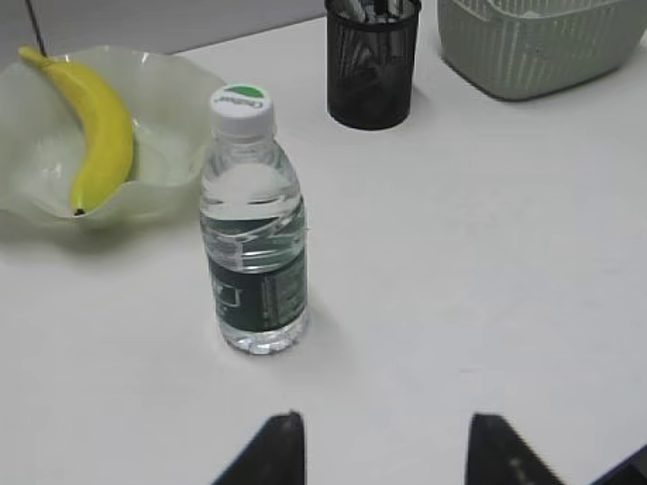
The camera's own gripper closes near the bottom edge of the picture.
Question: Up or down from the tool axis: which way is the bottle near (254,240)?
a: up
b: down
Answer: b

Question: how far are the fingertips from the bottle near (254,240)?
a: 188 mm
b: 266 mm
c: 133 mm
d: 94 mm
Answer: b

